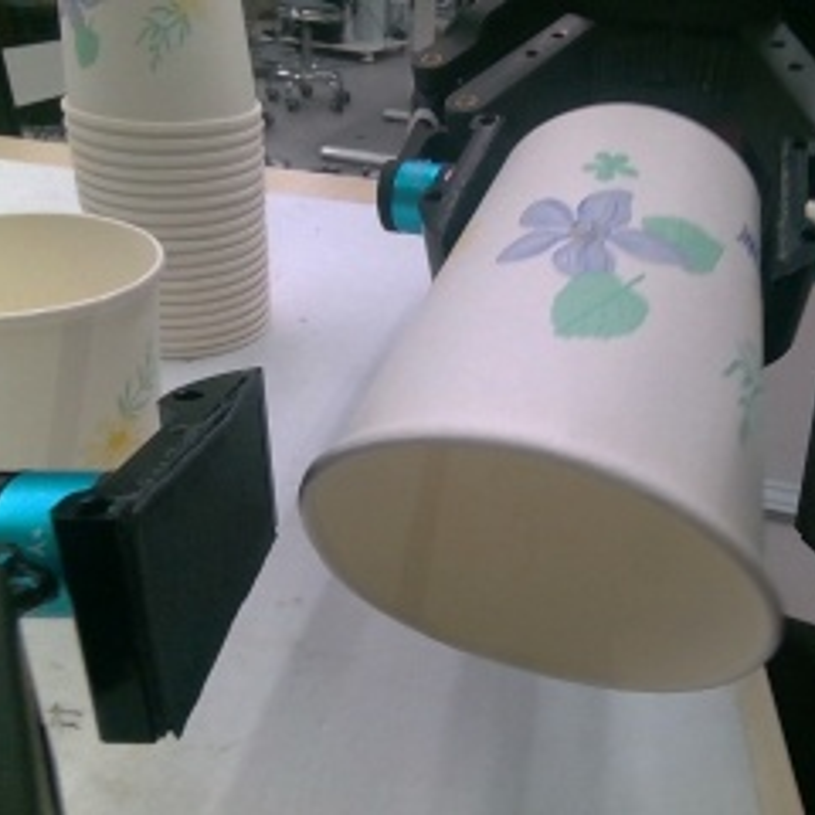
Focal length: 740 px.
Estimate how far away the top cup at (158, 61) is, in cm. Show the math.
Actual size ≈ 6.2 cm
Edges: (66, 61), (249, 61)
Apparent size = 249 - 66 = 183 px
Depth = focal length · actual size / apparent size = 740 · 6.2 / 183 = 25.1 cm
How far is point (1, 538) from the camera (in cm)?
7.5
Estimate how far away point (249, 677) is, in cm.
18.5
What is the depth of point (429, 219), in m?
0.145
